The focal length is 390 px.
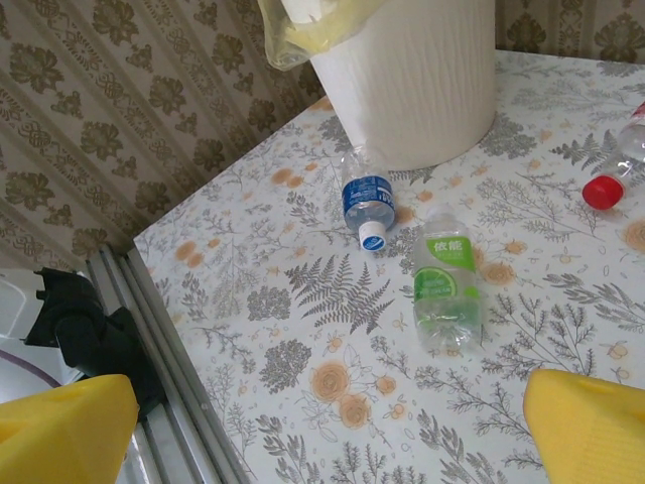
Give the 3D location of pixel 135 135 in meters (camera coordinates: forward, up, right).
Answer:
(0.711, 0.193, -0.345)

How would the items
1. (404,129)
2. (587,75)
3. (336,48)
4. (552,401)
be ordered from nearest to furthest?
1. (552,401)
2. (336,48)
3. (404,129)
4. (587,75)

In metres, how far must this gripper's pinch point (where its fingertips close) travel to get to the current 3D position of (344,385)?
0.313

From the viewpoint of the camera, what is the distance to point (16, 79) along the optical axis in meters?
0.583

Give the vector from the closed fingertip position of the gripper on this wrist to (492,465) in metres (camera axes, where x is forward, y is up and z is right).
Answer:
(0.206, -0.136, 0.127)

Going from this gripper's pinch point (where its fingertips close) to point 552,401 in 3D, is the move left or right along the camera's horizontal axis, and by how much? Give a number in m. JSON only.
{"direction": "right", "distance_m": 0.048}

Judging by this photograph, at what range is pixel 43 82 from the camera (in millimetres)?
602

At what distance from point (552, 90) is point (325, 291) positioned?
44.1cm

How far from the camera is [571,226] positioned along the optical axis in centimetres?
40.9

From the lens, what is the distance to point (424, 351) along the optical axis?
1.246ft

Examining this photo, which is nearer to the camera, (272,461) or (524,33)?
(272,461)

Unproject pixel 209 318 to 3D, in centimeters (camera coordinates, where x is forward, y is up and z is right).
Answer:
(51.9, -10.1, -15.4)

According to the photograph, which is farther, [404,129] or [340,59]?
[404,129]

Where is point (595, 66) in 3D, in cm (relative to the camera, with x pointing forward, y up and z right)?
(56.3, 25.4, 39.0)

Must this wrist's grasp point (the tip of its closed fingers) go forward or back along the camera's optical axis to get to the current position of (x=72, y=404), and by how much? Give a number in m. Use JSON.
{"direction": "back", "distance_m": 0.019}

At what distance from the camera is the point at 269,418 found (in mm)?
393

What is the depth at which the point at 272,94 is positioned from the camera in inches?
32.71

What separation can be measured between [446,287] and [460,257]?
3.8 cm

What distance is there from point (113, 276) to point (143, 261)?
0.179ft

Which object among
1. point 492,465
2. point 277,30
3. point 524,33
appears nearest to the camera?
point 492,465

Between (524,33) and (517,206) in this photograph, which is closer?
(517,206)

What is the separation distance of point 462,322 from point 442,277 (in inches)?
1.72

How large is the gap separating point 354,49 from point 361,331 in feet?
0.996

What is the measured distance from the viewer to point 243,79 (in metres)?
0.782

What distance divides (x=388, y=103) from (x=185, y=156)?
0.465 metres

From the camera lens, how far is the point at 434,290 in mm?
352

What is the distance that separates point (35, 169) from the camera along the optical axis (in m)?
0.642
